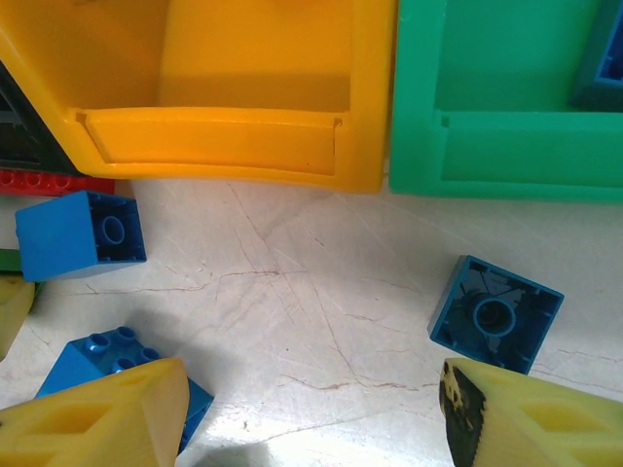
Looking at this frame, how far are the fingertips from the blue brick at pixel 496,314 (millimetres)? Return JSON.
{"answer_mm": 77}
